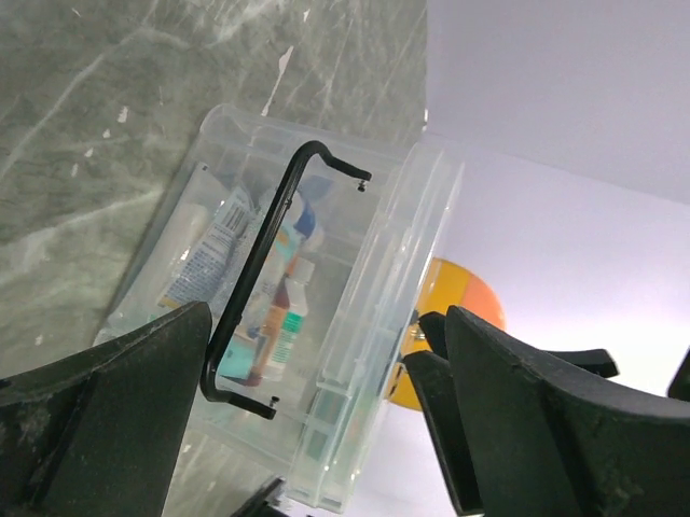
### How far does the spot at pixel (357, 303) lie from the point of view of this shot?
0.183 metres

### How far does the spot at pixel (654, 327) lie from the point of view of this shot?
0.799 metres

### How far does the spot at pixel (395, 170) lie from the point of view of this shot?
0.198 metres

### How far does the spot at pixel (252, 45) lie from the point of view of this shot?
0.237 metres

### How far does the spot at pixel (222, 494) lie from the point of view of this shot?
0.450 metres

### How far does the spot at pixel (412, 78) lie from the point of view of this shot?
0.640 metres

